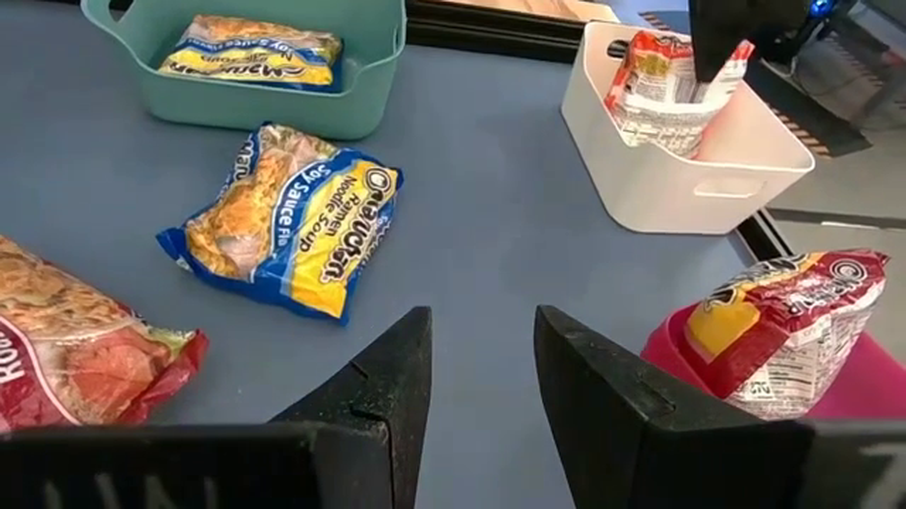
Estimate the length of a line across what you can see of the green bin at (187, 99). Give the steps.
Actual span: about 17.1 cm
Opposite edges: (135, 69), (394, 69)
Apparent span = 394 - 135 = 259 px
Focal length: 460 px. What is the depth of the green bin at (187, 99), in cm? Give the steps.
Distance from the camera = focal length * actual span / apparent span = 460 * 17.1 / 259 = 30.4 cm
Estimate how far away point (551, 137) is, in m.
0.431
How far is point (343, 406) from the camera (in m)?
0.062
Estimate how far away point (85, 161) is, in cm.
30.6
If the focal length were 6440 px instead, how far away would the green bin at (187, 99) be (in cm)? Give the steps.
Distance from the camera = focal length * actual span / apparent span = 6440 * 17.1 / 259 = 425.2 cm
